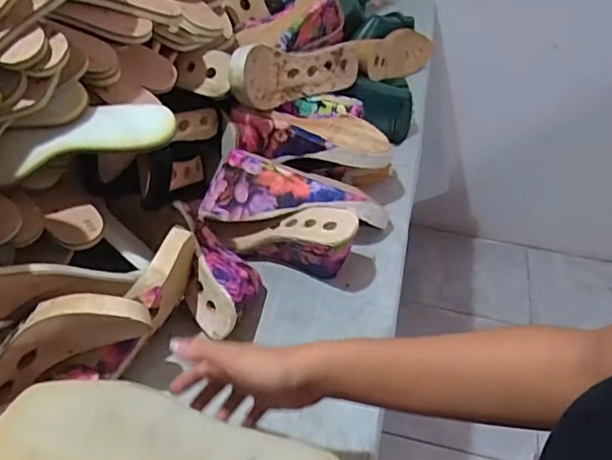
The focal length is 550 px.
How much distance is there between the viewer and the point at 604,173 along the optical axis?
5.486 ft

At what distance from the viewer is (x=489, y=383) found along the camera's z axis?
1.264 ft

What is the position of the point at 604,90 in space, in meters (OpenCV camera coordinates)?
(0.805, -0.375, 1.468)

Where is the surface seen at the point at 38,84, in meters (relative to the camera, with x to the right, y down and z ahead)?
(-0.252, -0.138, 0.514)

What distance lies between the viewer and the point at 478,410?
395 millimetres

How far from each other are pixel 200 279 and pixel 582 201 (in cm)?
149.1

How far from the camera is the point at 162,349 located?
24.51 inches

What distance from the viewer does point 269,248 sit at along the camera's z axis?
687 millimetres

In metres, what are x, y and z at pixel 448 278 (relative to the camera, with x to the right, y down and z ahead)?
(0.447, 0.154, 1.717)

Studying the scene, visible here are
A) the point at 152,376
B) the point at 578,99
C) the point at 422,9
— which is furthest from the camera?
the point at 578,99

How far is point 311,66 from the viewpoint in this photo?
0.764 metres

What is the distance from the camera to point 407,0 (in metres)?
1.297

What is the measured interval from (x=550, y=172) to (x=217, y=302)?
1.389m

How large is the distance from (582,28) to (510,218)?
2.119 ft

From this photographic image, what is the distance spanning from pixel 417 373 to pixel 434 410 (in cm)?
3.4

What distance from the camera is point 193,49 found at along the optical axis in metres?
0.707

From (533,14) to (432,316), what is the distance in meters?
0.834

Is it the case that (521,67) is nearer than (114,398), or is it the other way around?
(114,398)

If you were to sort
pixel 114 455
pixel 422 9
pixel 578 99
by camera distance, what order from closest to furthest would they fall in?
pixel 114 455 < pixel 422 9 < pixel 578 99

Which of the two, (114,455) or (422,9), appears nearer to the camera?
(114,455)

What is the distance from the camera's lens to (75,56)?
0.570 m

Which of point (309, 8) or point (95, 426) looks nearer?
point (95, 426)

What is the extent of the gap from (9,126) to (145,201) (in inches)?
5.84
